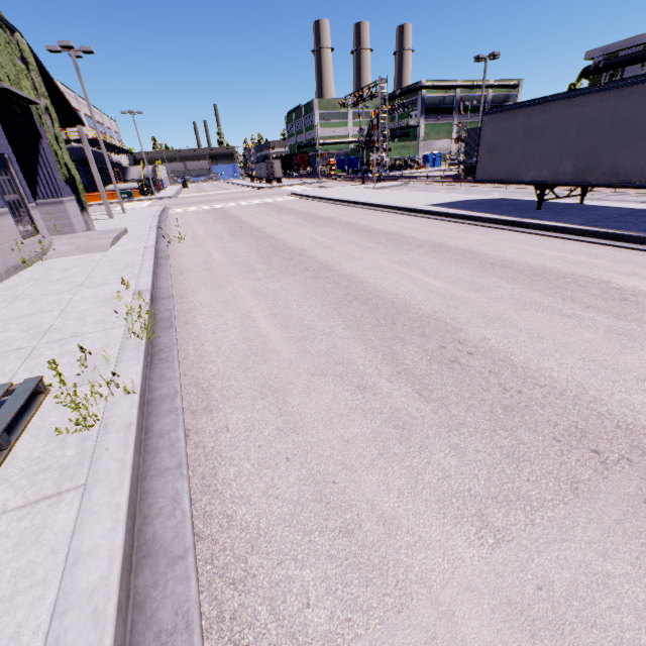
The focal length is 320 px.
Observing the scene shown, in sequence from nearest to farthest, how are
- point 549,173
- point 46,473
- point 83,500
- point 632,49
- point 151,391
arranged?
point 83,500 → point 46,473 → point 151,391 → point 549,173 → point 632,49

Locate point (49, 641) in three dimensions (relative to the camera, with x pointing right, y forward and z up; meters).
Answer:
(-1.46, 1.72, -1.70)

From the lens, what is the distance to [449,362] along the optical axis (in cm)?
425

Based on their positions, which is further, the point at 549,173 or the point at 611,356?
the point at 549,173

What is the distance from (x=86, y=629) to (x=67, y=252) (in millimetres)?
13078

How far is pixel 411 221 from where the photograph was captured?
13766 millimetres

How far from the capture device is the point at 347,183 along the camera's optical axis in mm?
42219

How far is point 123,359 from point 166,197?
44.7 metres

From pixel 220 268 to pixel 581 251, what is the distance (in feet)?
31.3

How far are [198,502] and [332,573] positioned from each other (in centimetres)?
125

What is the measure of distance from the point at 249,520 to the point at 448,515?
1536mm

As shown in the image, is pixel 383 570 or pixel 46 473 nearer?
pixel 383 570

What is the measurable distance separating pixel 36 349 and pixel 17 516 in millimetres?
3386

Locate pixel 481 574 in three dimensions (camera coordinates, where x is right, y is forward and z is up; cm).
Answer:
(103, 210, -163)

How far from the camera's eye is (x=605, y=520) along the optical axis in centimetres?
234

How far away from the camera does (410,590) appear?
2.05 m

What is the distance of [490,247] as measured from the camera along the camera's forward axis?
912 cm

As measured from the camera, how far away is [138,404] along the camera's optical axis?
3.54 metres

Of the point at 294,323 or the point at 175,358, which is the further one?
the point at 294,323

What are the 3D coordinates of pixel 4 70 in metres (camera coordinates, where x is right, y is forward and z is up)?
(-11.14, 11.30, 8.84)

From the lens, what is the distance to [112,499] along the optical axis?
2.47 m

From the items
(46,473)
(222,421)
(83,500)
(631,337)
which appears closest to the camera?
(83,500)

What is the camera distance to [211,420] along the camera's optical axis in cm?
360
